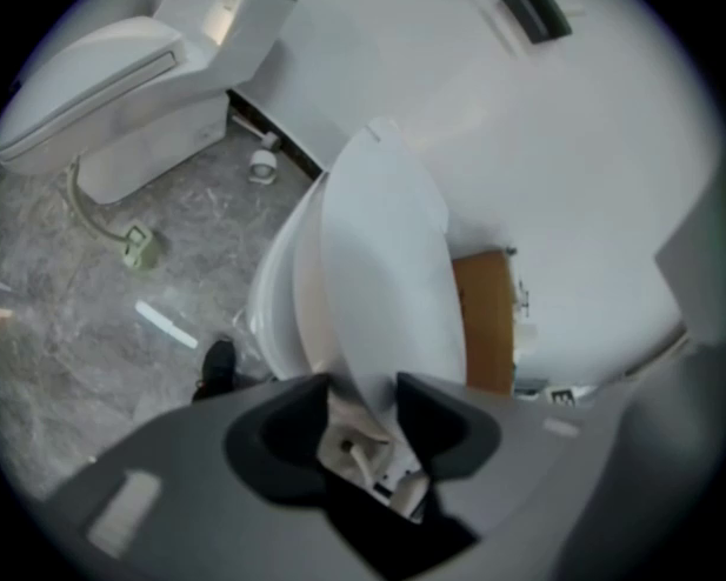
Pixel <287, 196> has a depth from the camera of 694 mm.
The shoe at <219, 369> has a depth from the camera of 400 mm.
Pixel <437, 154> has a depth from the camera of 521 mm.
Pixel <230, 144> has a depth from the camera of 512 mm.
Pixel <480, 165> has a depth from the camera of 487 mm.
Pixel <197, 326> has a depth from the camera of 429 mm.
